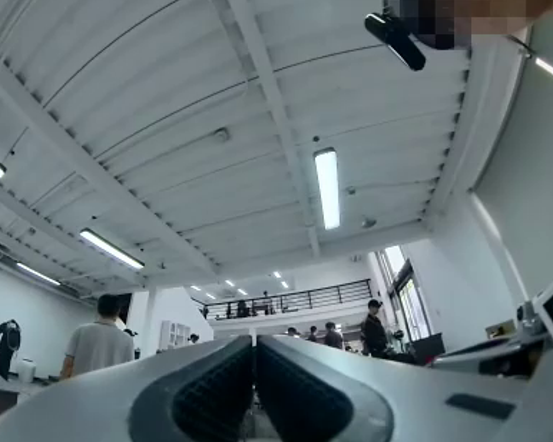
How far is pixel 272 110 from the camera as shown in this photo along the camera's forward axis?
5.018ft

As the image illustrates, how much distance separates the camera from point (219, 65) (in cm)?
134.2

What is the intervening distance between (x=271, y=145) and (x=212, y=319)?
4.664 m

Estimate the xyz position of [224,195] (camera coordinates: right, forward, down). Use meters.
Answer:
(-0.611, 2.458, -0.308)

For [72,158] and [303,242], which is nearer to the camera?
[72,158]

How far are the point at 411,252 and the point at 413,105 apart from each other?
334.6 centimetres

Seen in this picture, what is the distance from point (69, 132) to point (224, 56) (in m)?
1.654

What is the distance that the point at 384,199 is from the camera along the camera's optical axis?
2838 mm

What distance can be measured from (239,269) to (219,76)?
315.2cm

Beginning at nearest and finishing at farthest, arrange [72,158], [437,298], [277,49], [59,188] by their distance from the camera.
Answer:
[277,49], [72,158], [59,188], [437,298]

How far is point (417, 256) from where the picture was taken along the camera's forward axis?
3.941 metres

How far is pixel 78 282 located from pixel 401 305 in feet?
27.960

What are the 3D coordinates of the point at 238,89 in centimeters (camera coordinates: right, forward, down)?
(-27.7, 151.8, -104.0)

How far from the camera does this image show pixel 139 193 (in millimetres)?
2248

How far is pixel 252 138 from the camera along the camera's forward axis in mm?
1897

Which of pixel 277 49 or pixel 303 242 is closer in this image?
pixel 277 49

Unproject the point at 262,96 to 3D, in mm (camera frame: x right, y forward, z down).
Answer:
(-92, 1596, -1008)

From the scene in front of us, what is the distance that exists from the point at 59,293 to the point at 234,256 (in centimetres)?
443.5

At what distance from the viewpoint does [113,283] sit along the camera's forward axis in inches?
156.03

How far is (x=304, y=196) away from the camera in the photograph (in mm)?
2431

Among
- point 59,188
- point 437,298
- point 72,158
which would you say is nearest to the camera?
point 72,158

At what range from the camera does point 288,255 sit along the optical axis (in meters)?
3.720
